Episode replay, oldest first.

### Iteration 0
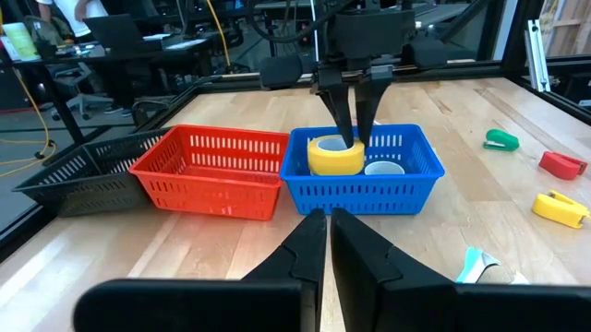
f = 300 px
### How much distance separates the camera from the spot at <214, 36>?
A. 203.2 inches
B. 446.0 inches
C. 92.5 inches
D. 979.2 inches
C


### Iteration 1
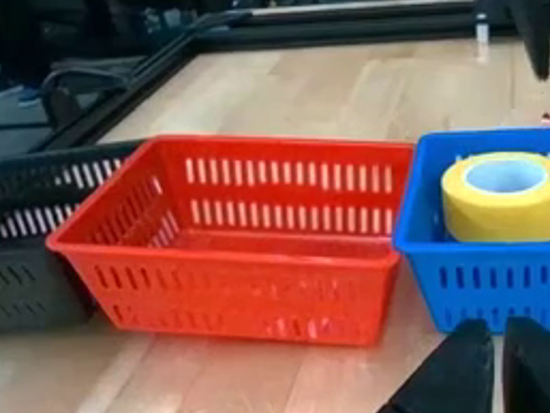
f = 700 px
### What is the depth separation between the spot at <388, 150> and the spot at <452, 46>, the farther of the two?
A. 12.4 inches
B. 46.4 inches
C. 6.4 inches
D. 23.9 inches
A

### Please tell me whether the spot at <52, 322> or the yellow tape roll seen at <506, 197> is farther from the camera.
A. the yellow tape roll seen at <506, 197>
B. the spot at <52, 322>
B

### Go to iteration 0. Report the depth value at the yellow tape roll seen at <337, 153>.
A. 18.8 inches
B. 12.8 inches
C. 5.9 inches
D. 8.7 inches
B

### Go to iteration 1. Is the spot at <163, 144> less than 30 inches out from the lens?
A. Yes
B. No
A

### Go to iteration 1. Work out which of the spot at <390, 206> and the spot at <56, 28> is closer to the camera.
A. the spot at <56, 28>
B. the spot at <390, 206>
B

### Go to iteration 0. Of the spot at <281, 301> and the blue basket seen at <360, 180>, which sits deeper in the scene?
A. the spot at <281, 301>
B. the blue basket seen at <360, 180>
B

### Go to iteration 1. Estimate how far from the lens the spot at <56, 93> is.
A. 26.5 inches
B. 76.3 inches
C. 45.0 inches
A

